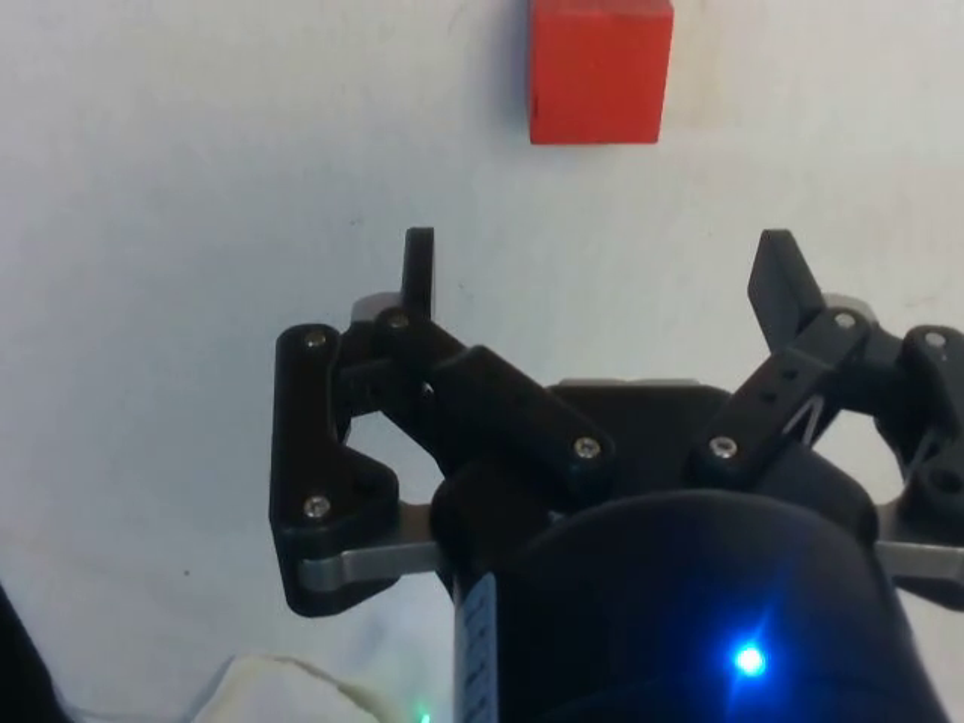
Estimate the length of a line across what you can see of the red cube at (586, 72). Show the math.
True size ≈ 4.8 cm
Endpoints: (530, 72), (666, 72)
Size in the image = 666 - 530 = 136 px
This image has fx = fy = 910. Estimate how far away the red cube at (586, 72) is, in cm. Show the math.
Distance = focal length · true size / size in the image = 910 · 4.8 / 136 = 32.1 cm
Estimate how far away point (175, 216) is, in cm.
42.4
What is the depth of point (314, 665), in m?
0.651
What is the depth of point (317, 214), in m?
0.423
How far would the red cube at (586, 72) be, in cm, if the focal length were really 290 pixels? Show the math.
Distance = focal length · true size / size in the image = 290 · 4.8 / 136 = 10.2 cm
